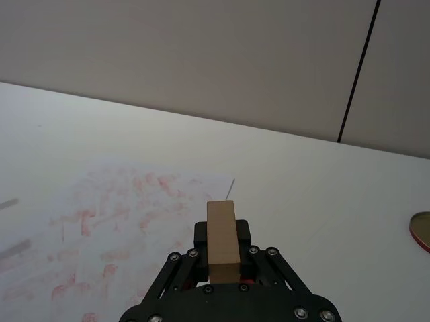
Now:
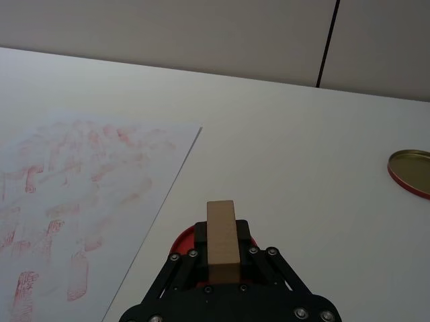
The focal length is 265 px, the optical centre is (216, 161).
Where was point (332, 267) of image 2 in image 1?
out of view
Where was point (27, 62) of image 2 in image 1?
[75, 107]
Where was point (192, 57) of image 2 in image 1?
[222, 109]
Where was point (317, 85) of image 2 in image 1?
[338, 140]
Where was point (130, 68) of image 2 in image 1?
[166, 117]
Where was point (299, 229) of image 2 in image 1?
[329, 285]
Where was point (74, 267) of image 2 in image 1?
hidden
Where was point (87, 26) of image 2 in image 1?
[130, 78]
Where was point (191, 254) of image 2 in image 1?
on the gripper
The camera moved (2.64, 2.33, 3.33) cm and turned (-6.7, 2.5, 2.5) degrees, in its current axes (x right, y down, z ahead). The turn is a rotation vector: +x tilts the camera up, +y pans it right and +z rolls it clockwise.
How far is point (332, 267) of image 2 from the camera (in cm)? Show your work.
Same point in image 1: out of view, so can't triangulate
Estimated depth ≈ 18.8 cm
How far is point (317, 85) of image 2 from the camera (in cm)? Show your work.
Same point in image 1: (338, 140)
Lens distortion: small
Corrected for the turn = (338, 140) rotated by (6.7, -2.5, -2.5) degrees = (325, 104)
Parallax in y = 104 − 85 = 19 px
Pixels from centre = 104 − 161 = -57 px
Depth = (focal length × move down − pixels from centre × move ahead) ÷ parallax = (265 × 2.33 − (-57) × 3.33) ÷ 19 = (617.45 − (-189.81)) ÷ 19 = 807.26 ÷ 19 = 42.5 cm
